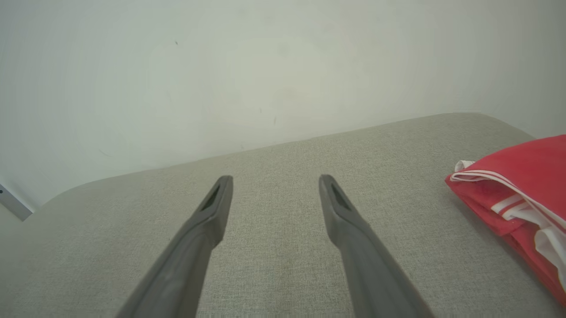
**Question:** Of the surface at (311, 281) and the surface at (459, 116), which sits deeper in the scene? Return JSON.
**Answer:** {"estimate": "surface at (459, 116)"}

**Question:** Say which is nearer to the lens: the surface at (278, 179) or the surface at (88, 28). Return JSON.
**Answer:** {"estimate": "surface at (278, 179)"}

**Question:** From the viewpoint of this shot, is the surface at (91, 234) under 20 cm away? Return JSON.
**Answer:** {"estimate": false}

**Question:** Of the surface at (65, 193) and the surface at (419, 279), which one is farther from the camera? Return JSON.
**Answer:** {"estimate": "surface at (65, 193)"}

